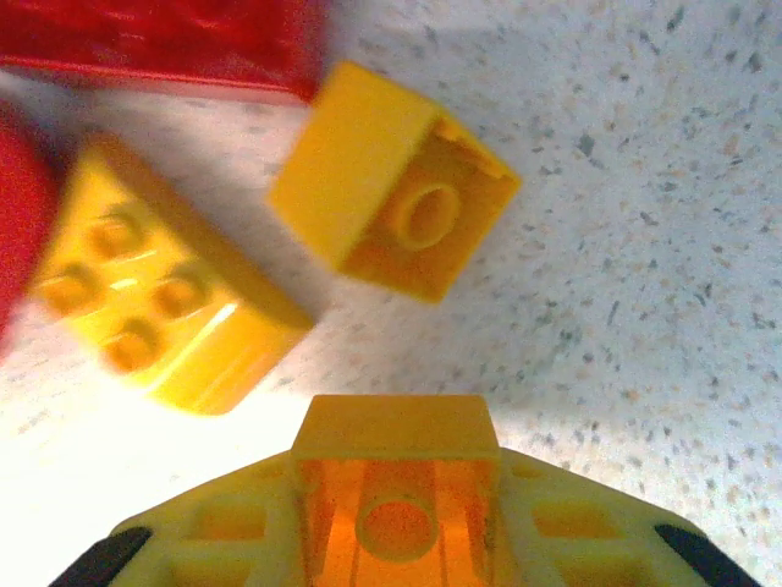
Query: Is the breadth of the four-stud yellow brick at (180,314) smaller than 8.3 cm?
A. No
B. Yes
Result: B
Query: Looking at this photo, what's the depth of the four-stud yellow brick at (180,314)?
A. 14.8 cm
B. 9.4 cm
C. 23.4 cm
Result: B
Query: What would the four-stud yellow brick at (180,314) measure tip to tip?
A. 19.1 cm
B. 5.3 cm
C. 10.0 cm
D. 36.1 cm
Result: B
